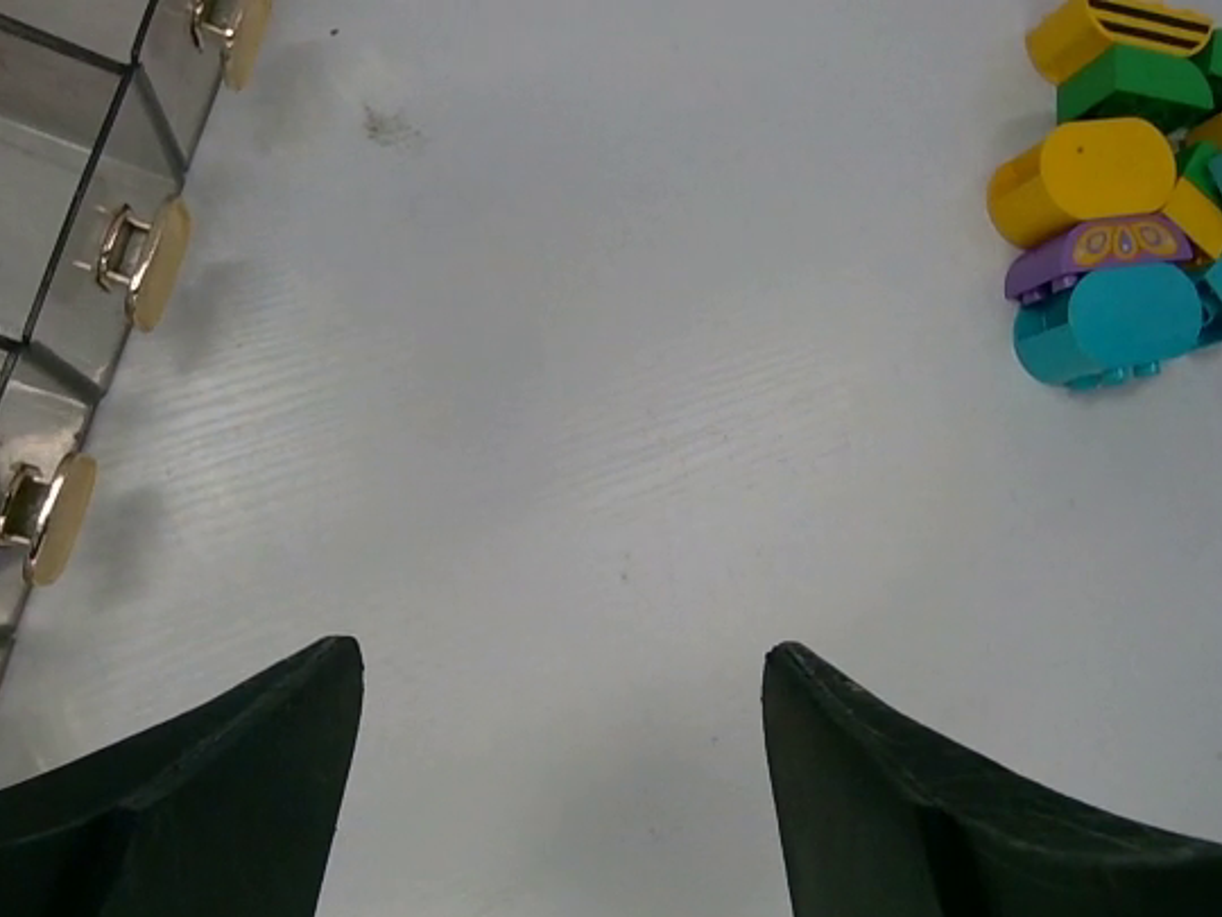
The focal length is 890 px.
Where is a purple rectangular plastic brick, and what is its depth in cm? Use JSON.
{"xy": [1132, 238], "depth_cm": 33.5}
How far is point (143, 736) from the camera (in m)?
0.099
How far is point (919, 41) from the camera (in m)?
0.353
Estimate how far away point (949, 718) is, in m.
0.343
